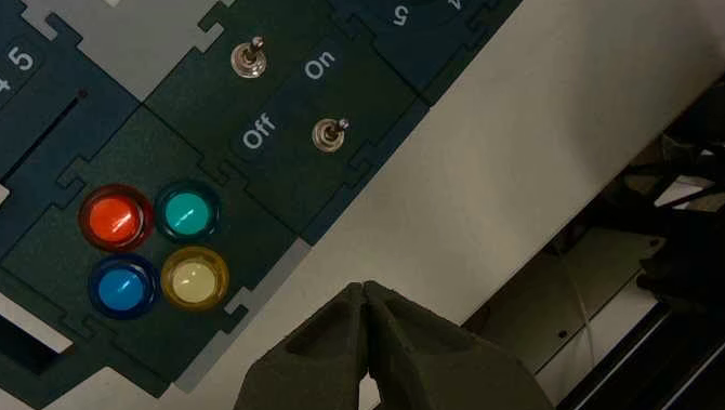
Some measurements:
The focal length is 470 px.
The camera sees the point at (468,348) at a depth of 3.5 inches.
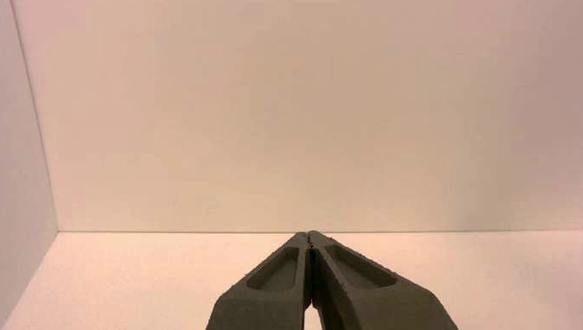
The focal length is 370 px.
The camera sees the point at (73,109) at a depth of 21.9 inches.
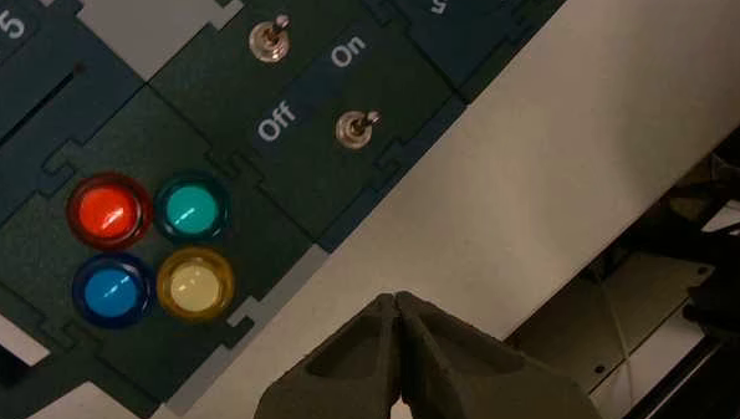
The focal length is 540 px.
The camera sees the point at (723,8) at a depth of 15.8 inches.
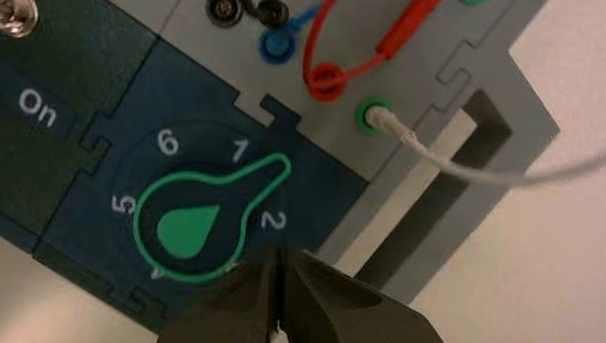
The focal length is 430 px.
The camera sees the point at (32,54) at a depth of 6.1 inches.
